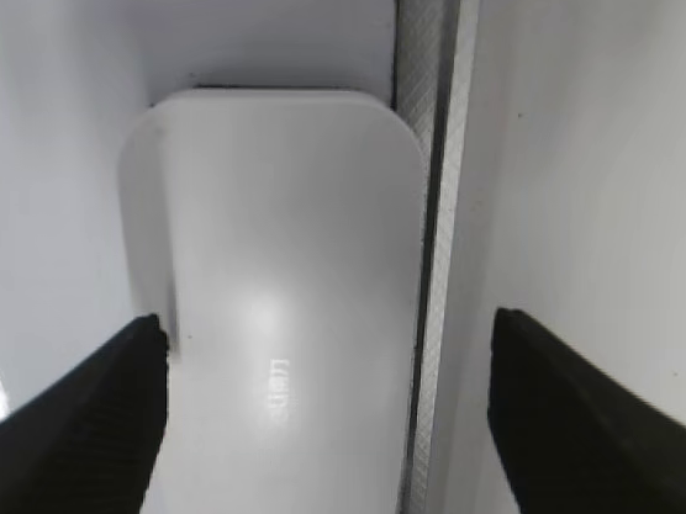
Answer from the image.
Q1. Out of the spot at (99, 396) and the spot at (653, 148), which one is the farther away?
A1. spot at (653, 148)

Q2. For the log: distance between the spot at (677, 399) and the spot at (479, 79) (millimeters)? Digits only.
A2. 145

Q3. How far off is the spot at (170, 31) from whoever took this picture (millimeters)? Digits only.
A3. 148

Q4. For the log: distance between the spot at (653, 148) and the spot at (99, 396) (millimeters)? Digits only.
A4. 160

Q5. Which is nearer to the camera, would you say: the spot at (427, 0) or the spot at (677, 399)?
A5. spot at (427, 0)

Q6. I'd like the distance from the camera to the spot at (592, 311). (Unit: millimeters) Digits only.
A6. 204

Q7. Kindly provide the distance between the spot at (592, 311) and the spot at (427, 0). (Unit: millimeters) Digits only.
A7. 116

